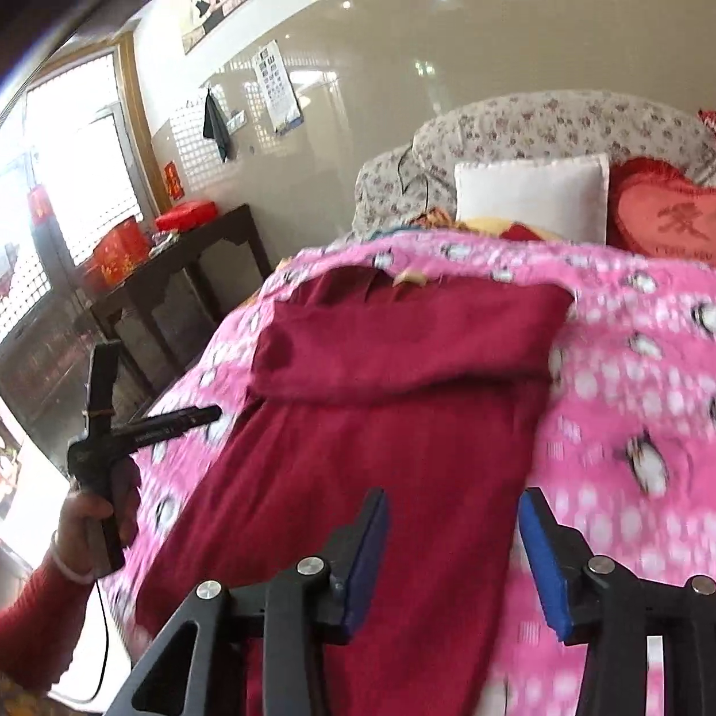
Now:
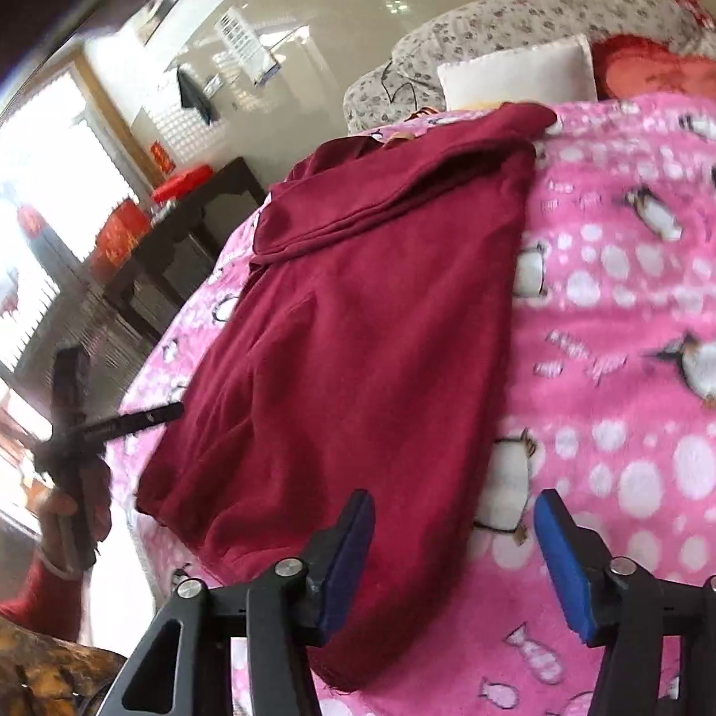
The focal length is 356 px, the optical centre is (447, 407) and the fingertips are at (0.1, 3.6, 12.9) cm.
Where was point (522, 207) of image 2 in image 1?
[530, 448]
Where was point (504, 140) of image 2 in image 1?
[525, 365]
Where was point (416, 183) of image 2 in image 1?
[428, 385]
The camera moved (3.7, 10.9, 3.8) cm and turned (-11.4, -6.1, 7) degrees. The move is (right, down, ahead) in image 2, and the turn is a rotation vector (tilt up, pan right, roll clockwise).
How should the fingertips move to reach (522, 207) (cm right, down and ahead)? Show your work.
Same point in image 1: (530, 448)
Lens distortion: too large to triangulate
Estimated depth ≈ 21.0 cm
Right of the camera ≈ 5.1 cm
Down from the camera ≈ -13.6 cm
From the fingertips = (right, down, depth) − fingertips = (5.1, -13.6, 21.0) − (0.1, 3.6, 12.9) = (5.0, -17.2, 8.1) cm
Would closing now pinch that exact spot? no
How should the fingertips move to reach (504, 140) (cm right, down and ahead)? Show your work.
Same point in image 1: (525, 365)
Lens distortion: too large to triangulate
Estimated depth ≈ 21.0 cm
Right of the camera ≈ 4.3 cm
Down from the camera ≈ -20.2 cm
From the fingertips = (right, down, depth) − fingertips = (4.3, -20.2, 21.0) − (0.1, 3.6, 12.9) = (4.2, -23.8, 8.1) cm
Would closing now pinch that exact spot? no
